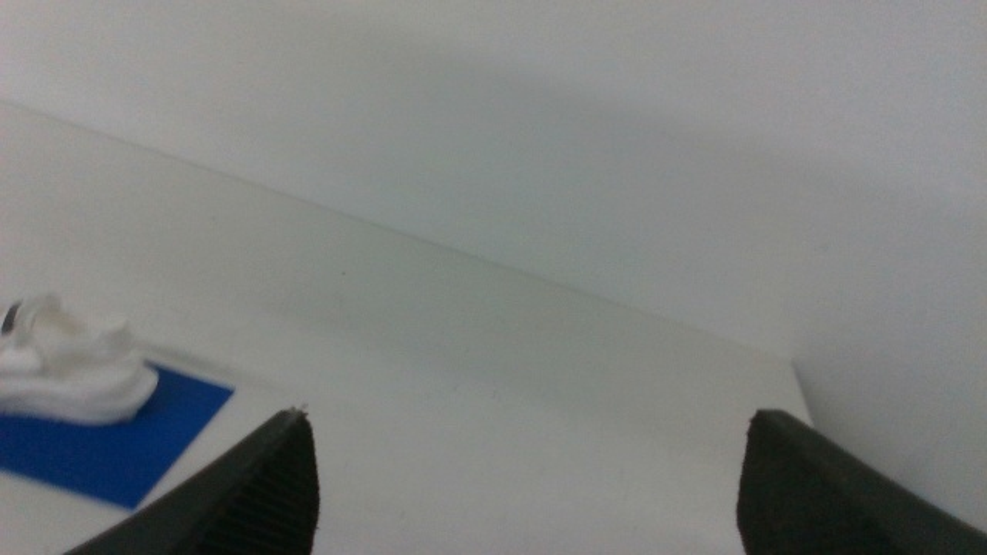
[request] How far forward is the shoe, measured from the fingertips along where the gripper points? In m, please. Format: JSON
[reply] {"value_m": 0.21}
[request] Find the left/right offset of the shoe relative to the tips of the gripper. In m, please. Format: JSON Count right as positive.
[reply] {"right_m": -0.21}
